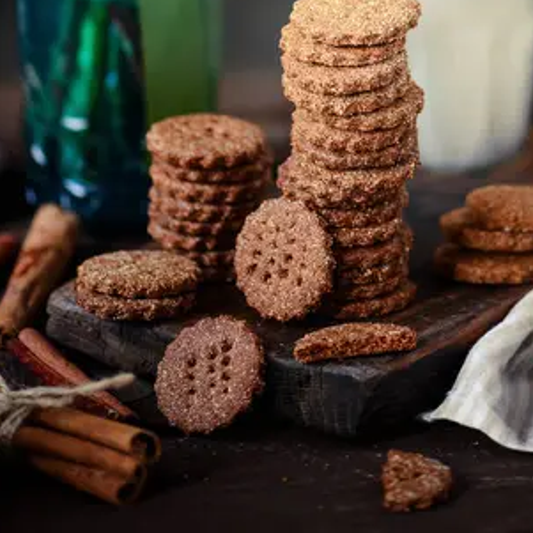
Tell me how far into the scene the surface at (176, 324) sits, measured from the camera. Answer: 87 cm
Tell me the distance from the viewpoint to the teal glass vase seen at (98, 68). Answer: 102 cm
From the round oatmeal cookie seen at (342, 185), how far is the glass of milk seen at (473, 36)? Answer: 28 cm
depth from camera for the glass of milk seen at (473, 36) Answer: 112 cm
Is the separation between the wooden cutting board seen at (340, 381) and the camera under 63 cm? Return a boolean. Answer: false
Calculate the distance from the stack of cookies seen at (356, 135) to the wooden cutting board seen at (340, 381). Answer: 9 cm
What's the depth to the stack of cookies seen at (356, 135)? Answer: 85 cm
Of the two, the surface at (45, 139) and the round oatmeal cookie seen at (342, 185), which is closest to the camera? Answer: the round oatmeal cookie seen at (342, 185)
